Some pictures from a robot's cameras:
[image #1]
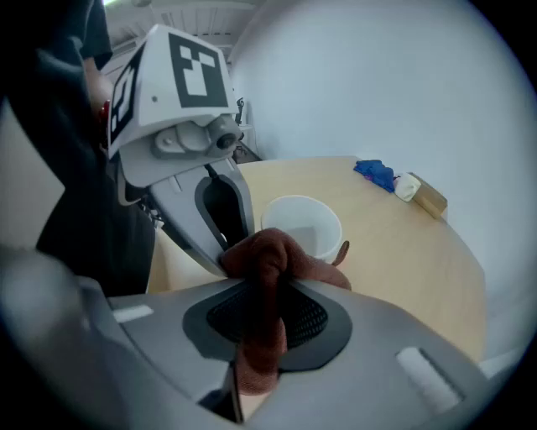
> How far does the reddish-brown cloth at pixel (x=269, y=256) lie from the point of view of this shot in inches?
3.7
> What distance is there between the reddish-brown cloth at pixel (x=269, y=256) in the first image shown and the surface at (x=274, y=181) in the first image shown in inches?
11.5
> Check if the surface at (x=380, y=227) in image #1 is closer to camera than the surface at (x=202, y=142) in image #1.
No.
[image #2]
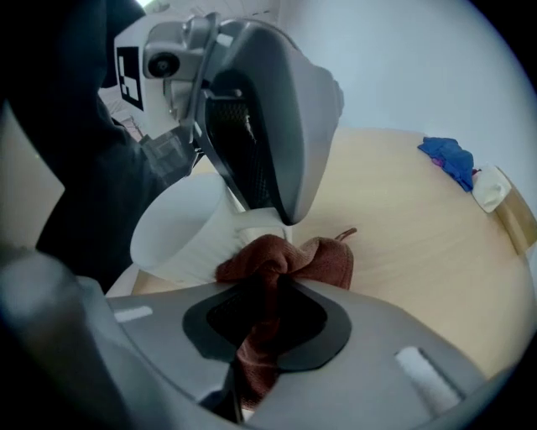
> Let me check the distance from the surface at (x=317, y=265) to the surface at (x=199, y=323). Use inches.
4.0
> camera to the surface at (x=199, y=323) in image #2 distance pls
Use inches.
1.6
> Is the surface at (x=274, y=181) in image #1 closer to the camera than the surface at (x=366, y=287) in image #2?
No.
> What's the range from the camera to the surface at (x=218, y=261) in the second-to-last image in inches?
3.5
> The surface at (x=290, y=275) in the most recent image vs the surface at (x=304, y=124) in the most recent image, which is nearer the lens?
surface at (x=304, y=124) in the most recent image
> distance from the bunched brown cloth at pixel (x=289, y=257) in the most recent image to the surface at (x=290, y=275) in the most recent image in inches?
0.6
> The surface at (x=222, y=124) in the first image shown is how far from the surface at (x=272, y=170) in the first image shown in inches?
13.0
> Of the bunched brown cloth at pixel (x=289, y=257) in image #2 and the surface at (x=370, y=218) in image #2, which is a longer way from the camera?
surface at (x=370, y=218) in image #2
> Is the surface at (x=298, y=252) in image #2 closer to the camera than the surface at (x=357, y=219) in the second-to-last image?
Yes.
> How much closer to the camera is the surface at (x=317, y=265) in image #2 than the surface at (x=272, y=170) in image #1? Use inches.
11.5
